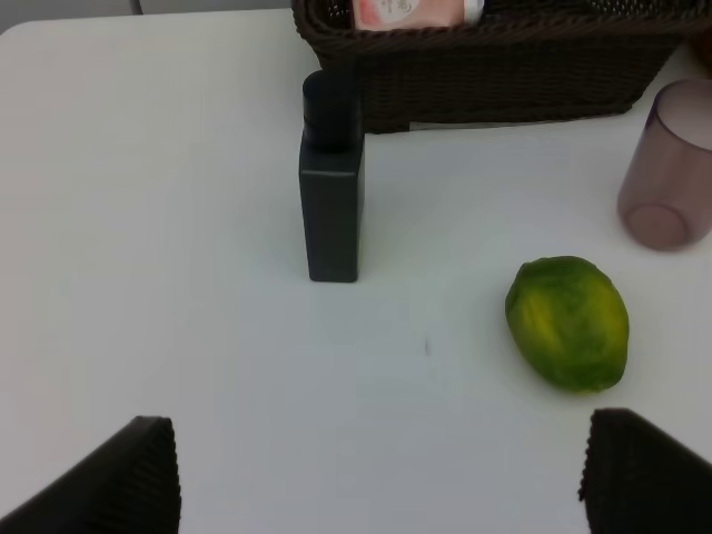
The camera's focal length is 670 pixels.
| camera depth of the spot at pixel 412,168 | 527 mm. |
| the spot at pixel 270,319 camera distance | 440 mm. |
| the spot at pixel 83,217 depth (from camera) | 500 mm. |
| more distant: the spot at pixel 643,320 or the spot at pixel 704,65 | The spot at pixel 704,65. |
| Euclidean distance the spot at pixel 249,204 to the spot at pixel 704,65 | 408 mm. |
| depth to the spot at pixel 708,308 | 440 mm. |
